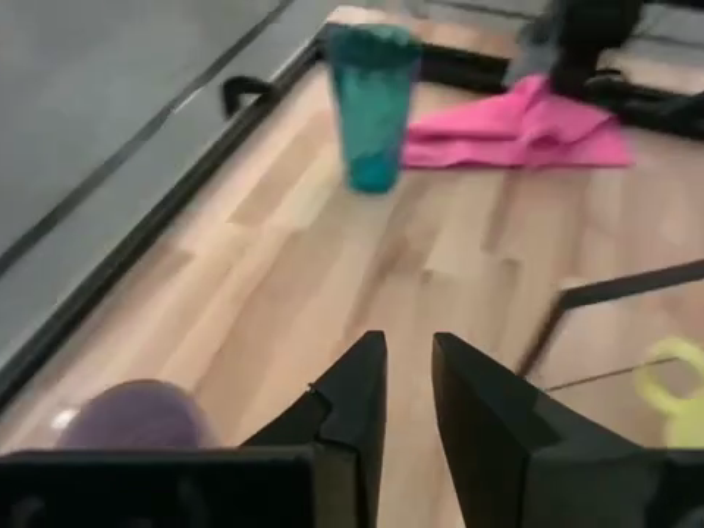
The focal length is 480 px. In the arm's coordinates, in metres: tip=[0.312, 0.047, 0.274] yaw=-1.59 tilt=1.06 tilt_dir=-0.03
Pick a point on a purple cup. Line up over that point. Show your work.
Purple cup: at (134, 420)
Going straight down, the gripper lands: below the image
Error right in the image ≈ -0.153 m
Error up in the image ≈ 0.065 m
Image right, in the arm's axes = (cos(yaw), sin(yaw)) = (cos(-1.59), sin(-1.59)) = (-0.019, -1.000)
Image up, in the arm's axes = (-sin(yaw), cos(yaw)) = (1.000, -0.019)
Move = error right × image right + error up × image up = -0.153 × (-0.019, -1.000) + 0.065 × (1.000, -0.019) = (0.068, 0.152) m
Goal = tip + move = (0.312, 0.047) + (0.068, 0.152) = (0.380, 0.199) m
Distance to move = √(0.068² + 0.152²) = 0.167 m
Lined up before the move (within 0.02 m)? 0.167 ≥ 0.02, so no
